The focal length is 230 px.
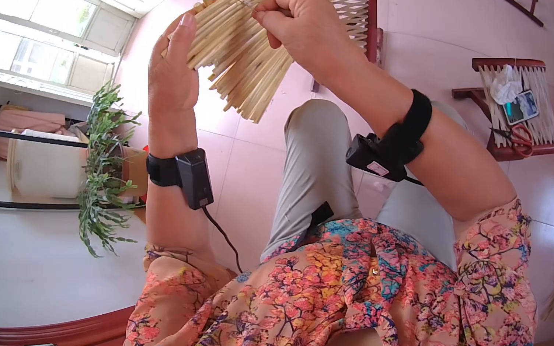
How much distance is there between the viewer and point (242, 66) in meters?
0.31

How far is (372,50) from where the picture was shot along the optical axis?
1.633 ft

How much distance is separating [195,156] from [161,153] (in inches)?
1.90

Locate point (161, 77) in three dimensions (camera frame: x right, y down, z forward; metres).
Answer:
(-0.115, -0.092, 0.188)

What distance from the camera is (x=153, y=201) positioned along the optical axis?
26.0cm

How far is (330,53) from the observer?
15.6 cm

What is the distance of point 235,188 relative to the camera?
3.593 ft

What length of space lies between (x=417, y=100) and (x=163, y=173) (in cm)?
27.0

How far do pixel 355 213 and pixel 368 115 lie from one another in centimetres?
31.6

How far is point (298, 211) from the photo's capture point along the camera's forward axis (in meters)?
0.42

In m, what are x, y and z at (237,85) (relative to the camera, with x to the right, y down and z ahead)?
(-0.065, -0.143, 0.349)

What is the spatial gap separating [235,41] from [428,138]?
247mm

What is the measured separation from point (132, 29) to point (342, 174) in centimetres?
275.4

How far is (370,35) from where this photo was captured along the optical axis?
0.49m

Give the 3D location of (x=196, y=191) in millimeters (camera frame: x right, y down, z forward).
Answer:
(-87, 22, 236)

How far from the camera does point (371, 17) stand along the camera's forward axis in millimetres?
487

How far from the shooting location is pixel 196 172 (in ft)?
0.73
